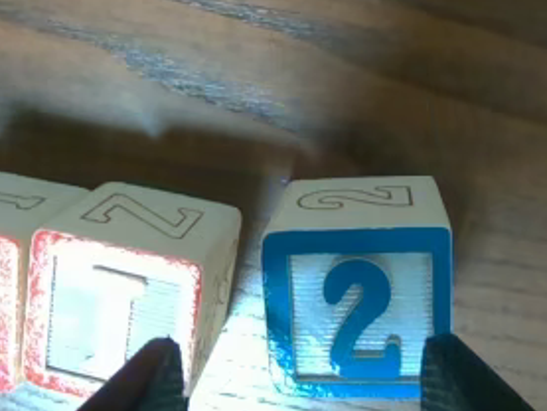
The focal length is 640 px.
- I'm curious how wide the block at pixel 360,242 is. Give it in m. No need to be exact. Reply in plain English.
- The block at pixel 360,242 measures 0.03m across.
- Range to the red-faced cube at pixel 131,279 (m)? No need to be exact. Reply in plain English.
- The red-faced cube at pixel 131,279 is at a depth of 0.10m.
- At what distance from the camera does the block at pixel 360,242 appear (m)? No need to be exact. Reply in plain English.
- The camera sees the block at pixel 360,242 at a depth of 0.10m.
